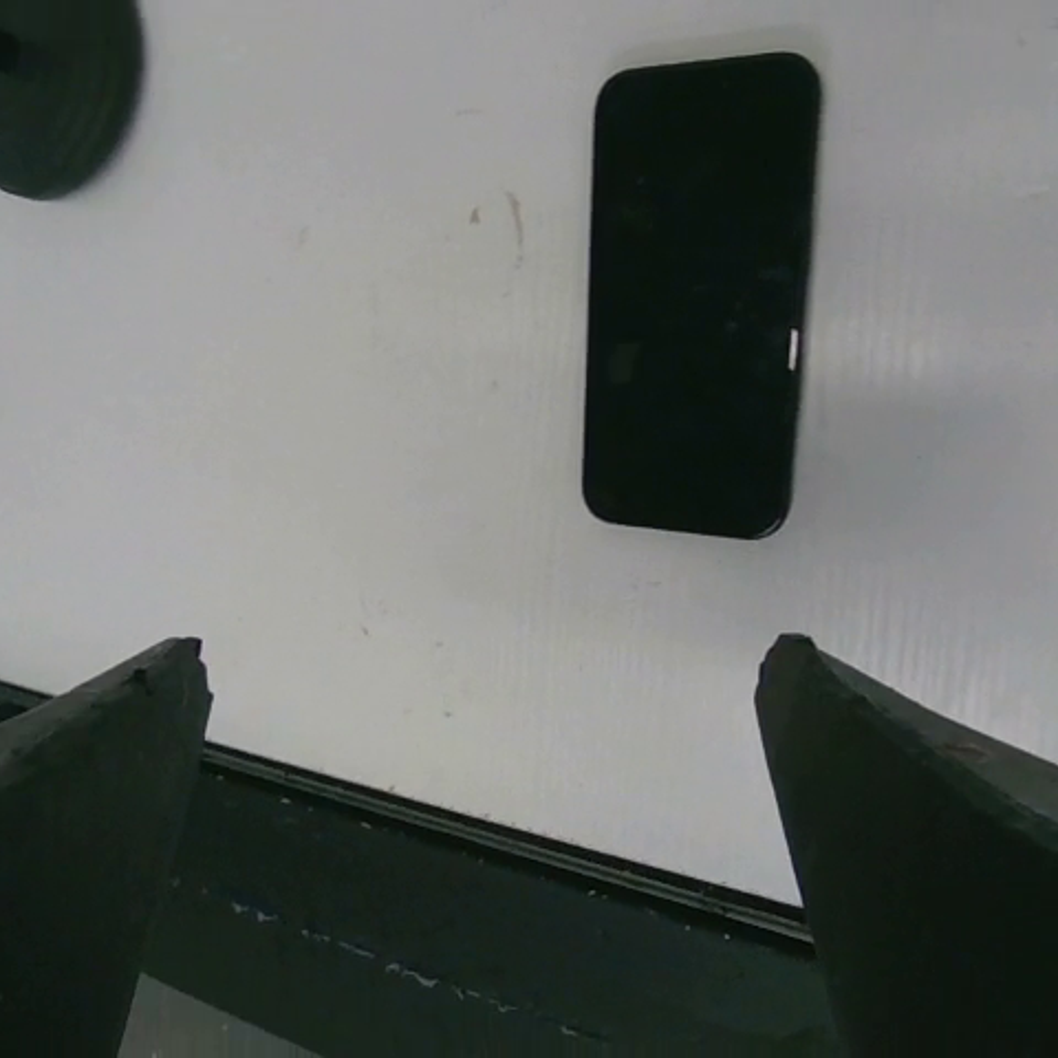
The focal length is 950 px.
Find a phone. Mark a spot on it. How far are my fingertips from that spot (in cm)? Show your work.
Where the fingertips would meet: at (466, 643), depth: about 14.9 cm
Phone: at (704, 164), depth: about 29.8 cm
Forward = object depth - fingertip depth = 29.8 - 14.9 = 14.9 cm
Right of the fingertips: about 7.5 cm
Down from the fingertips: about -13.4 cm
Total distance = sqrt(forward^2 + right^2 + down^2) = sqrt(14.9^2 + 7.5^2 + (-13.4)^2) = 21.4 cm
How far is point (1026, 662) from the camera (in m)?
0.282
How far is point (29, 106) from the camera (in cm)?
42.6
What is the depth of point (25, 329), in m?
0.469
